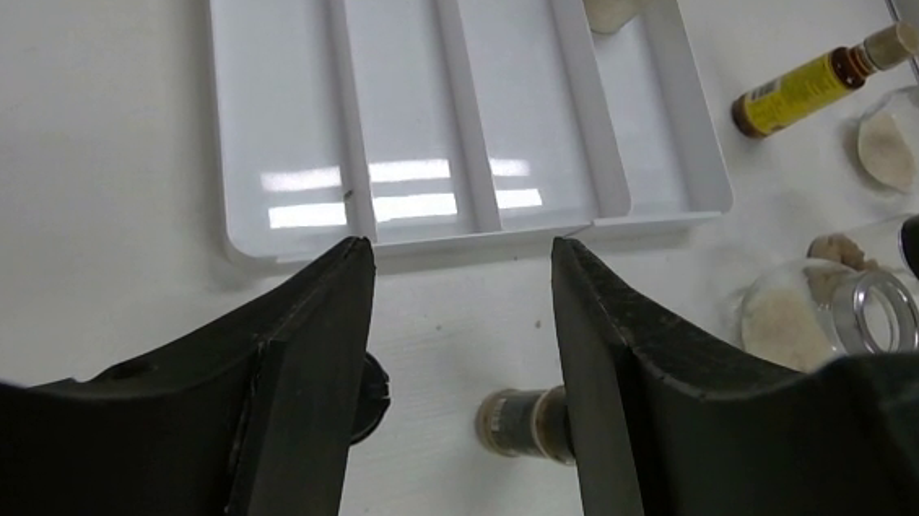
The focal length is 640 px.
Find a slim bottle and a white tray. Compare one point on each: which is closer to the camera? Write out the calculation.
Slim bottle: pixel (841, 72), depth ≈ 48.7 cm
White tray: pixel (422, 96), depth ≈ 43.9 cm
Depths: 43.9 < 48.7
Closer: white tray
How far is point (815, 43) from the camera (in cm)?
66.8
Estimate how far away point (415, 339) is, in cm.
38.7
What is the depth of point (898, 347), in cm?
41.5
